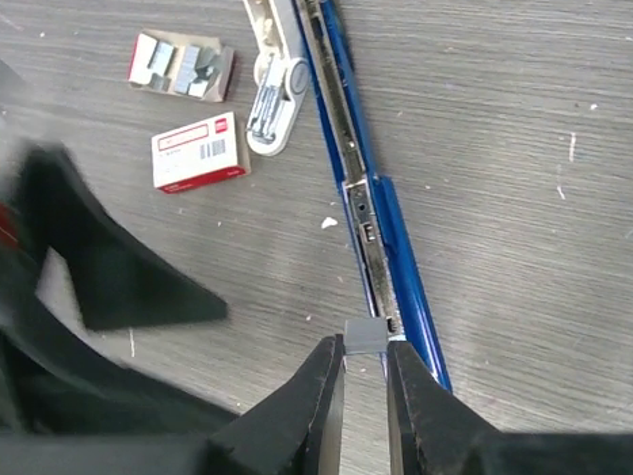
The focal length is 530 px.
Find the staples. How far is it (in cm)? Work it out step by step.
Position in the image: (366, 335)
Endpoints: (343, 338), (388, 333)
Span in pixels = sqrt((388 - 343)^2 + (338 - 333)^2) = 45 px
True span: about 1.4 cm
Depth = focal length * true span / span in pixels = 530 * 1.4 / 45 = 16.5 cm
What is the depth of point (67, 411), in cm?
19.3
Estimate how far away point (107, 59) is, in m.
0.410
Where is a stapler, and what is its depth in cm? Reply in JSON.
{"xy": [354, 186], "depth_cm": 31.4}
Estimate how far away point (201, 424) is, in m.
0.220
